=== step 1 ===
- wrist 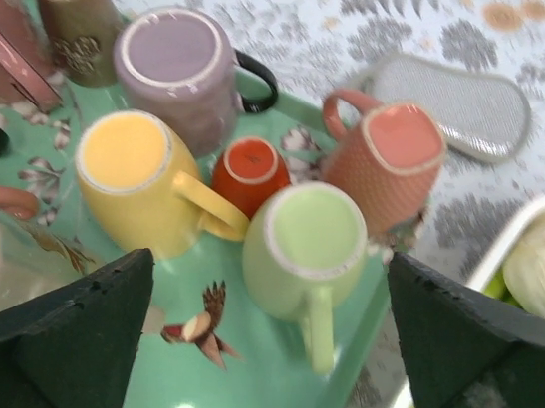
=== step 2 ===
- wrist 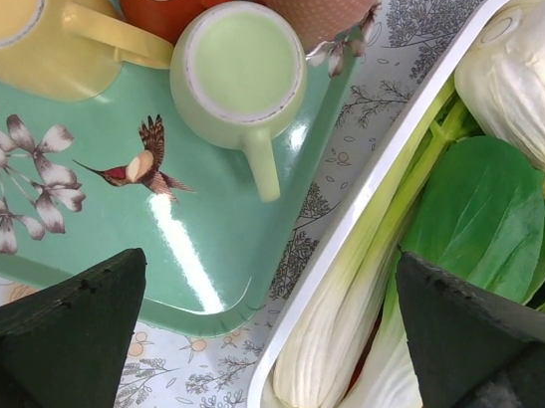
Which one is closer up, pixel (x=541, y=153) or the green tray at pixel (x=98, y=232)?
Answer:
Pixel (x=541, y=153)
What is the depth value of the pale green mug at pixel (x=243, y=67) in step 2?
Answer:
Roughly 8.1 inches
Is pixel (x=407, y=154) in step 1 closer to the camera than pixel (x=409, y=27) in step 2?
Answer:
Yep
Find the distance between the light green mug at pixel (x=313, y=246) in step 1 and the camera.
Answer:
Roughly 9.3 inches
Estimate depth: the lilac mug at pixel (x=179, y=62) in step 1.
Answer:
Roughly 11.6 inches
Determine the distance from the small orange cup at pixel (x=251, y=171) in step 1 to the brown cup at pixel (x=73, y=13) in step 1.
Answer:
Roughly 7.1 inches
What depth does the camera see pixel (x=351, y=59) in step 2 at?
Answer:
Roughly 11.8 inches
